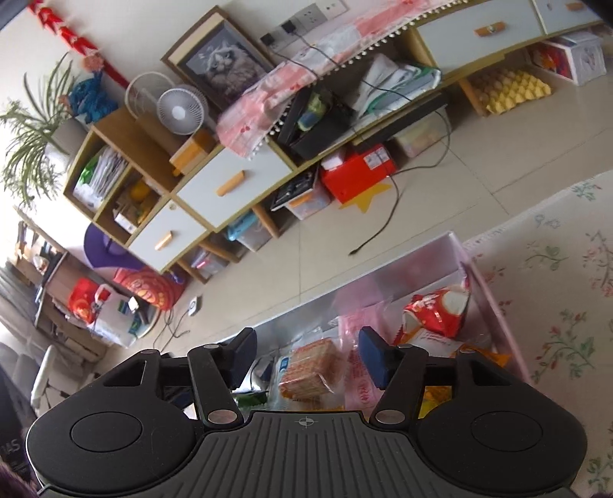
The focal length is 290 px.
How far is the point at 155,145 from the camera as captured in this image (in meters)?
0.854

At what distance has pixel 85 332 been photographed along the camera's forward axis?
1.697 meters

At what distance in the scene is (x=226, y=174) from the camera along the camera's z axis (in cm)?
82.0

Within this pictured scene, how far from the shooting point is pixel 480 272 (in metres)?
0.185

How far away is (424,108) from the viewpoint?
680 mm

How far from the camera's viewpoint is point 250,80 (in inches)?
32.48

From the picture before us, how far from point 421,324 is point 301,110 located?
67.6 cm

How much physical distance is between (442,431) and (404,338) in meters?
0.134

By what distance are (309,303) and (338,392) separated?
7.8cm

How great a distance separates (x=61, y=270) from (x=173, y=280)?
93.8cm

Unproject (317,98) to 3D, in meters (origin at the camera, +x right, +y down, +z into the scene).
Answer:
(0.026, -0.432, 0.659)

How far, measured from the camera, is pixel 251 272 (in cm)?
103.4

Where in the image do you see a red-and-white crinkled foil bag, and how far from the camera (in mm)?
(437, 310), 153 mm

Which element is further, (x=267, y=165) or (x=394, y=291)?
(x=267, y=165)

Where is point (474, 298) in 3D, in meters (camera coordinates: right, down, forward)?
(0.112, 0.023, 0.167)

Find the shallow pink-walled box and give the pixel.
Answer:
(494, 302)

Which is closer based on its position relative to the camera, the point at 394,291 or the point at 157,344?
the point at 394,291

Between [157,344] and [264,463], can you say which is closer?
[264,463]

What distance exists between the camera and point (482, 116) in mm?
712
